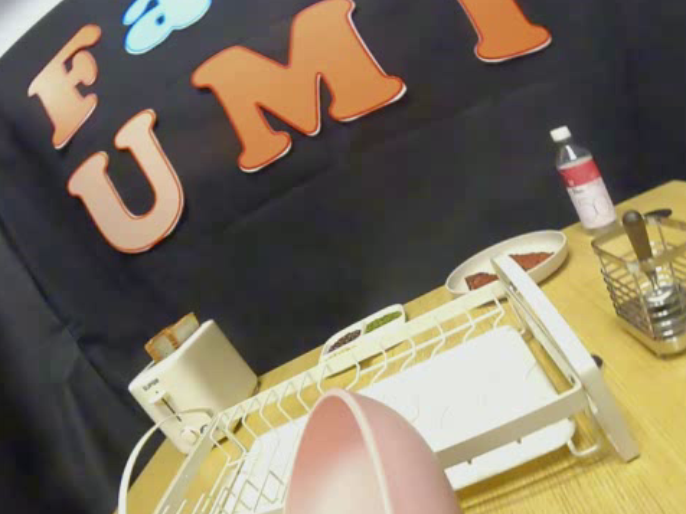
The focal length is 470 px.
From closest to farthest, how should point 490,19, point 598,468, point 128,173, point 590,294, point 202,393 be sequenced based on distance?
point 598,468 → point 590,294 → point 202,393 → point 490,19 → point 128,173

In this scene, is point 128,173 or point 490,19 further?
point 128,173

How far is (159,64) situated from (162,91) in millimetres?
76

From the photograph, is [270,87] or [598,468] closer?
[598,468]

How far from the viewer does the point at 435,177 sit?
32.56 inches

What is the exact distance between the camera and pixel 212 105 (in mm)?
856

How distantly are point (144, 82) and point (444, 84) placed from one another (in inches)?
23.56

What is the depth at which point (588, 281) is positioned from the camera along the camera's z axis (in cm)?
56.0

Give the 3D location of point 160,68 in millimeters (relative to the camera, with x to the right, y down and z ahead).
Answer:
(-392, -460, 855)

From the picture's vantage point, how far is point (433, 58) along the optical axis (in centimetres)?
78.7

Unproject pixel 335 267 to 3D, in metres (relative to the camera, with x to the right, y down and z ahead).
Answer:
(-0.015, 0.021, 0.886)

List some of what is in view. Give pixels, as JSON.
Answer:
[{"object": "white dish rack", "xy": [401, 398]}, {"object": "wire basket", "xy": [660, 290]}]

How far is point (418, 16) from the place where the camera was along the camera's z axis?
0.775 m

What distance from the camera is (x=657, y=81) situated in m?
0.706

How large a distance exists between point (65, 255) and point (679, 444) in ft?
3.642

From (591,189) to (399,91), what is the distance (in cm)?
39.6

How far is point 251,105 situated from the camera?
0.848m

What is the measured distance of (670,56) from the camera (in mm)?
682
